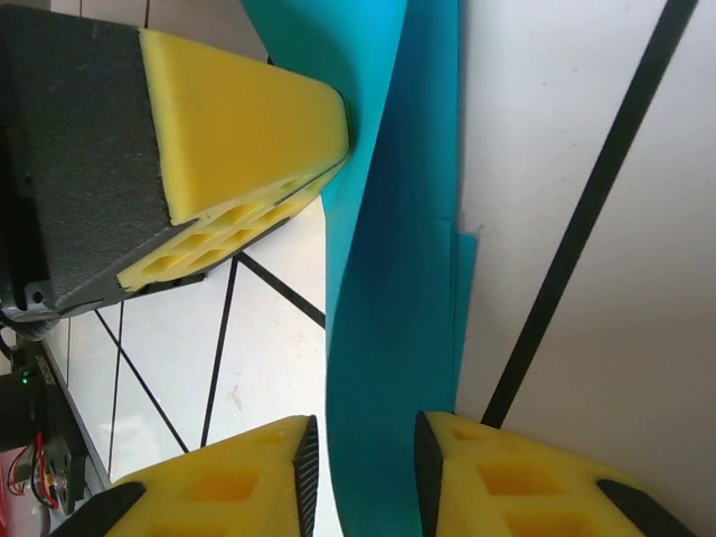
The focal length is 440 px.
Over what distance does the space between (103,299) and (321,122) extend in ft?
0.21

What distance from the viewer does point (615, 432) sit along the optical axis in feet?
0.24

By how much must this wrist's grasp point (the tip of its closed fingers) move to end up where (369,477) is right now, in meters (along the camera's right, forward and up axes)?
(0.001, 0.011, -0.014)

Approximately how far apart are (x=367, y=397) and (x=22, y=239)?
3.38 inches

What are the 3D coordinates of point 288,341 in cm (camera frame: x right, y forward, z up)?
(-2.1, 13.5, -2.1)

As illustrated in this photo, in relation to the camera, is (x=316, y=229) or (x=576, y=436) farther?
(x=316, y=229)

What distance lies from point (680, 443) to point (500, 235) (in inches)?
1.72

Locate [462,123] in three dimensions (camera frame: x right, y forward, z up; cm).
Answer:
(2.1, 8.8, 3.0)

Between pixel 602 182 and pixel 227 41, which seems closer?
pixel 602 182

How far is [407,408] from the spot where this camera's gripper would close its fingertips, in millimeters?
11

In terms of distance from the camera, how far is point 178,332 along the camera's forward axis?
0.19 meters

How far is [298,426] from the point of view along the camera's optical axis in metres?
0.08

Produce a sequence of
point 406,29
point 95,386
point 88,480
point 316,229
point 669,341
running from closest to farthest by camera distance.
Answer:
point 669,341, point 406,29, point 316,229, point 95,386, point 88,480

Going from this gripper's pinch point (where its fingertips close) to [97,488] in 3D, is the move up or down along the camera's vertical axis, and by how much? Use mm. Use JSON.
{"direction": "down", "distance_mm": 115}

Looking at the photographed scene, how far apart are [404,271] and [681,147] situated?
0.05 metres

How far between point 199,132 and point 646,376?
3.39 inches

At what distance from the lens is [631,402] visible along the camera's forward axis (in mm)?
71

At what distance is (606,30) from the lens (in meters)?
0.07

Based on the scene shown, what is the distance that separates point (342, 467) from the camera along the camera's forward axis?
10.4cm

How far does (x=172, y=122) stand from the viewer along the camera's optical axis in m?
0.08

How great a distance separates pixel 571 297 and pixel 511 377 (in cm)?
2.0

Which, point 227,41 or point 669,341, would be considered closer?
point 669,341

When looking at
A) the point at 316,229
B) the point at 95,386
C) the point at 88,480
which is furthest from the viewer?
the point at 88,480

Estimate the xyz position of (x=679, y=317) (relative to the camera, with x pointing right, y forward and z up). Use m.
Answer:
(0.048, 0.066, -0.007)

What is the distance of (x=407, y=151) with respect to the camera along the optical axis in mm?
92

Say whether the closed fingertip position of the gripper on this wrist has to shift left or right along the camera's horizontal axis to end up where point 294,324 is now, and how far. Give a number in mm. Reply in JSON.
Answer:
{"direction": "left", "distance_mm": 21}

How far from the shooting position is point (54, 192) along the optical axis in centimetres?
8.6
